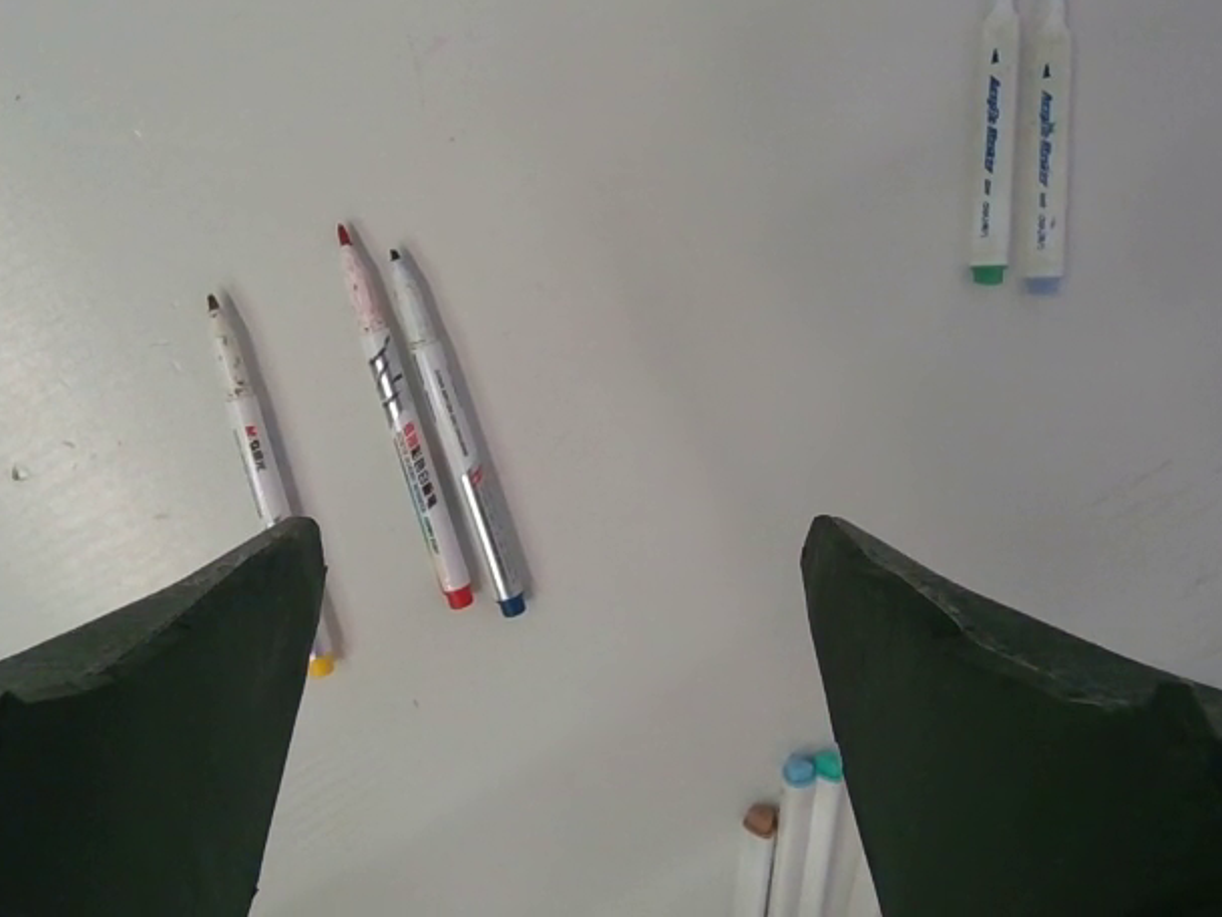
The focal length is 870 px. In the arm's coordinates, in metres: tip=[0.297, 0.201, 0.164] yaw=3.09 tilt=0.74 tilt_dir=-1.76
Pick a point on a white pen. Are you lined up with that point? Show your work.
White pen: at (451, 423)
Spot straight below the gripper: (509, 410)
Error right in the picture ≈ -0.020 m
Error up in the picture ≈ -0.003 m
Picture right, in the arm's axes = (cos(yaw), sin(yaw)) = (cos(3.09), sin(3.09)) = (-0.999, 0.052)
Picture up, in the arm's axes = (-sin(yaw), cos(yaw)) = (-0.052, -0.999)
Move = error right × picture right + error up × picture up = -0.020 × (-0.999, 0.052) + (-0.003) × (-0.052, -0.999) = (0.020, 0.002) m
Goal = tip + move = (0.297, 0.201) + (0.020, 0.002) = (0.317, 0.203) m
Distance to move = √(0.020² + 0.002²) = 0.02010 m
Lined up (within 0.02 m)? 0.02010 ≥ 0.02, so no
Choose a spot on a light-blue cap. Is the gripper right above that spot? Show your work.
Light-blue cap: at (800, 767)
Spot straight below the gripper: (509, 410)
Error right in the picture ≈ 0.113 m
Error up in the picture ≈ -0.141 m
Picture right, in the arm's axes = (cos(yaw), sin(yaw)) = (cos(3.09), sin(3.09)) = (-0.999, 0.052)
Picture up, in the arm's axes = (-sin(yaw), cos(yaw)) = (-0.052, -0.999)
Move = error right × picture right + error up × picture up = 0.113 × (-0.999, 0.052) + (-0.141) × (-0.052, -0.999) = (-0.106, 0.147) m
Goal = tip + move = (0.297, 0.201) + (-0.106, 0.147) = (0.191, 0.348) m
Distance to move = √((-0.106)² + 0.147²) = 0.181 m
Lined up (within 0.02 m)? 0.181 ≥ 0.02, so no
